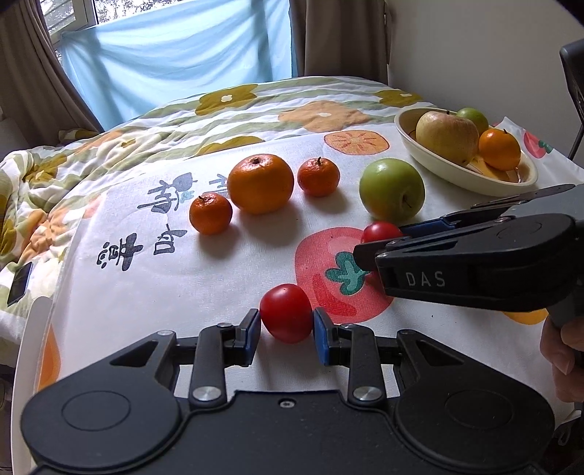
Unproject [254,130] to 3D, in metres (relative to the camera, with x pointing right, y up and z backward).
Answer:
(-0.098, 0.370, -0.756)

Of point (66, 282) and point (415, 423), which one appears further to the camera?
point (66, 282)

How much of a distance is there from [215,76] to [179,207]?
1.40 m

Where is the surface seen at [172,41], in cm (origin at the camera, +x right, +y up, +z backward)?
(-61.6, 113.8, -103.2)

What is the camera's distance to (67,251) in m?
0.22

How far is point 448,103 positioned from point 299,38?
839 millimetres

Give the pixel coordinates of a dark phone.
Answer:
(20, 283)

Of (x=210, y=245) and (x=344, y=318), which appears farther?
(x=210, y=245)

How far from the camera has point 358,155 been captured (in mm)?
297

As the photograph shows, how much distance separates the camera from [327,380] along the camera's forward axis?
14.4 cm

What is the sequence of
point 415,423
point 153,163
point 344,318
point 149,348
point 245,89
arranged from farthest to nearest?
point 245,89 → point 153,163 → point 344,318 → point 149,348 → point 415,423

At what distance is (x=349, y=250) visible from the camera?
0.21 meters

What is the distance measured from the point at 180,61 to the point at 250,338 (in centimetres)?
159.3

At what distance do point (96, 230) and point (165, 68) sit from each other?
1.40 meters

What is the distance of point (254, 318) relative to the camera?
5.16 inches

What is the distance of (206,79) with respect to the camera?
4.117ft

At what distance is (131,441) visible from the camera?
0.129ft

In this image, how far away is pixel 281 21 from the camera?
1.11 metres
